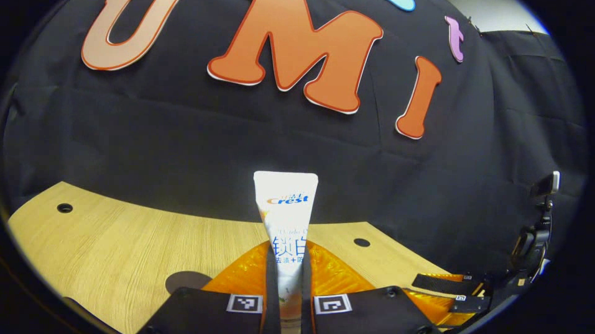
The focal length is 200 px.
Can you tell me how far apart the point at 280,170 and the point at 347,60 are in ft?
1.288

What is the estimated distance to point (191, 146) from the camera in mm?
435

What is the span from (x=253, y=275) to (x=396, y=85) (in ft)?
2.194

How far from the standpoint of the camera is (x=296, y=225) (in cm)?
12.0

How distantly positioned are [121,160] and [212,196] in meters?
0.290

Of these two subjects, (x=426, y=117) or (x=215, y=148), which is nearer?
(x=215, y=148)

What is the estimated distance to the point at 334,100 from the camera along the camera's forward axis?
49.3 centimetres

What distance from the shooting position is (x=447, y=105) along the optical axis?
25.82 inches

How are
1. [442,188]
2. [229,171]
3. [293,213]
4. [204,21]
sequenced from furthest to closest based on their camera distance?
[442,188] > [229,171] > [204,21] > [293,213]

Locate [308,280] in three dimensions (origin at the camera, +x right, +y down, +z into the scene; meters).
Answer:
(0.006, 0.066, 0.087)

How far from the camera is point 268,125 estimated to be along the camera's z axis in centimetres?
47.7

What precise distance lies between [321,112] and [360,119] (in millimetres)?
129

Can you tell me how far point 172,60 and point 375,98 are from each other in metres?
0.559

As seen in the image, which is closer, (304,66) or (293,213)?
(293,213)

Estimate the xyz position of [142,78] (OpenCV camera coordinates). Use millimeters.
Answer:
(-358, -228, 312)

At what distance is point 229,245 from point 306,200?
453 millimetres

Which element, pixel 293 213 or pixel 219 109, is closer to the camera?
pixel 293 213

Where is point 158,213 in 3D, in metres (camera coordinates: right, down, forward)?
(-0.409, 0.167, 0.470)

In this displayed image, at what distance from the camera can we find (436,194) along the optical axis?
0.831m

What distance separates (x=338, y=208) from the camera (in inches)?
26.97

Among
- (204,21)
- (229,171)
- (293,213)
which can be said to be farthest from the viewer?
(229,171)

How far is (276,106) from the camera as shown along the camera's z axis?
0.460 m

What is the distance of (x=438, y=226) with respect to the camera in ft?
3.097
